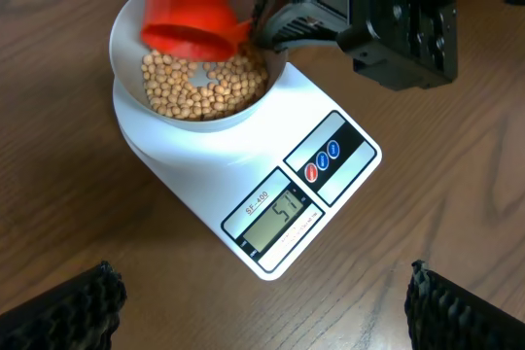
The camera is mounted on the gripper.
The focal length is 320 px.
Gripper aimed at the display, within 0.04 metres?
no
Robot, how far are your fingertips from the scale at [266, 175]?
About 0.166 metres from the scale.
How far ahead of the fingertips, along the approach axis, is the white bowl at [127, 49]?
0.167 metres along the approach axis.
Sideways and up-down adjustment to point the claw at the white bowl?
I'd say 0.099 metres left and 0.055 metres up.
